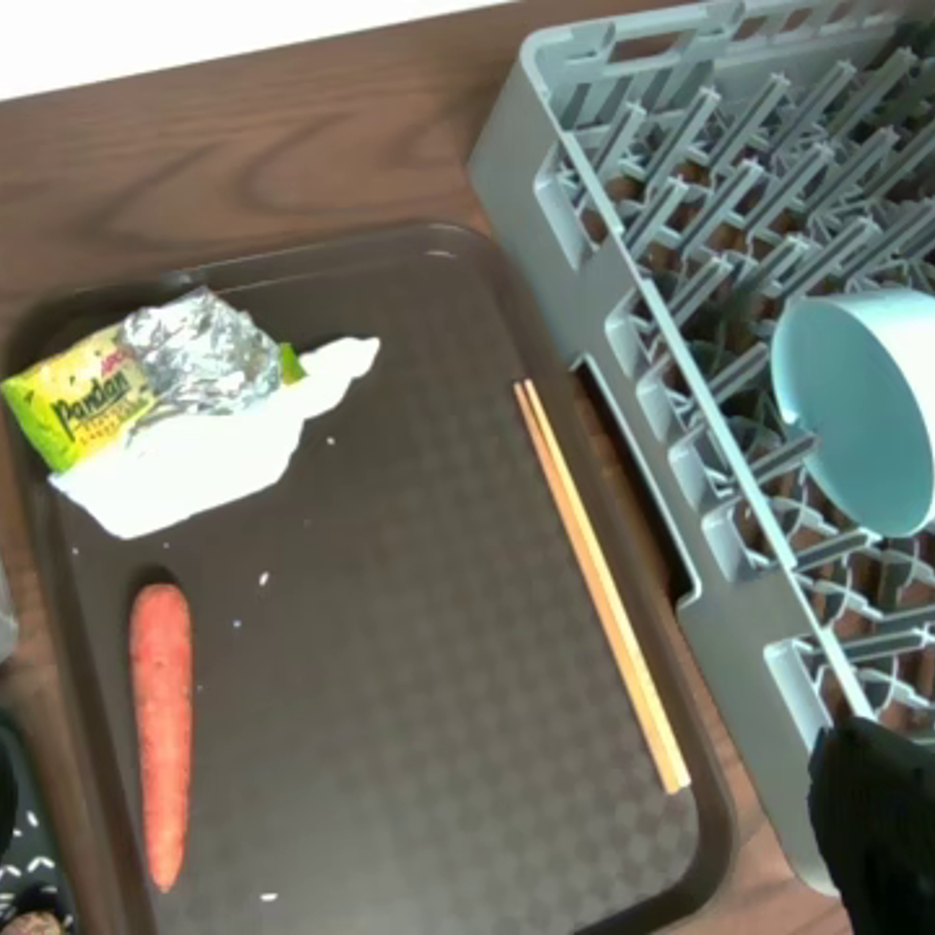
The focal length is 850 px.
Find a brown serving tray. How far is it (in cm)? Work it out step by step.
Pixel: (427, 790)
Edge pixels: (67, 678), (632, 552)
Apparent span = sqrt((632 - 67)^2 + (678 - 552)^2) = 579 px
Real span: about 30.4 cm
Distance from the camera = focal length * real span / apparent span = 850 * 30.4 / 579 = 44.6 cm
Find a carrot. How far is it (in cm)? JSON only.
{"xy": [162, 640], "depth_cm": 39.3}
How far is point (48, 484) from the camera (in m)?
0.43
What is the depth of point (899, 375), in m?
0.35
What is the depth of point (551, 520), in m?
0.48
